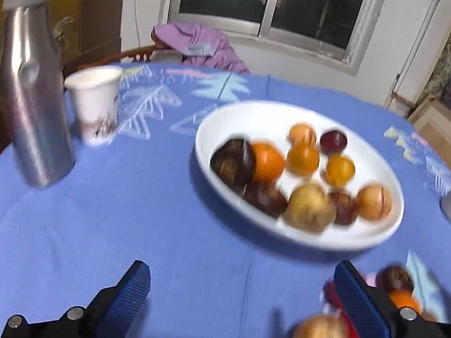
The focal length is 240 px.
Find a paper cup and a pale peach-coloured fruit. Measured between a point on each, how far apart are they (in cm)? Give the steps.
Paper cup: at (95, 106), depth ≈ 22.3 cm
Pale peach-coloured fruit: at (302, 133), depth ≈ 30.8 cm
Difference in the image plane ≈ 24.6 cm
Depth difference = 30.8 - 22.3 = 8.5 cm
Total distance = √(difference in the image plane² + depth difference²) = √(24.6² + 8.5²) = 26.0 cm
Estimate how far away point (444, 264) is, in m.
0.235
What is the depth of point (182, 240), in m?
0.198
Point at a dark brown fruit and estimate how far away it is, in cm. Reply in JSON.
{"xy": [232, 166], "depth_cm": 20.6}
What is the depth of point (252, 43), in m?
1.132
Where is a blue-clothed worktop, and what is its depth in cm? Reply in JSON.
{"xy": [126, 222], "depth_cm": 19.6}
